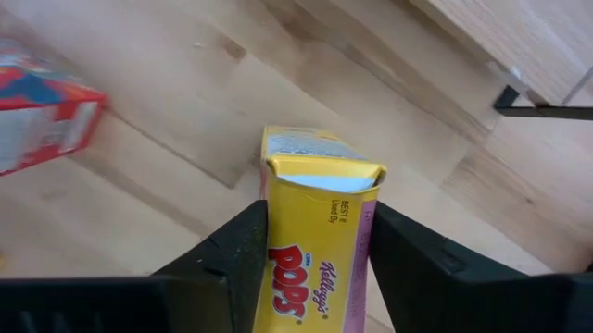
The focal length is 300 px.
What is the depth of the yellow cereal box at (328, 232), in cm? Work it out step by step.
Physical span ~ 3.0 cm
Edges: (269, 229), (368, 234)
Span in pixels = sqrt((368 - 269)**2 + (234 - 229)**2) = 99 px
Depth = focal length * physical span / span in pixels = 300 * 3.0 / 99 = 9.1 cm
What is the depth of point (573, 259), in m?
0.24
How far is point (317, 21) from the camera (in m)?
0.20
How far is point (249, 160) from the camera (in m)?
0.22
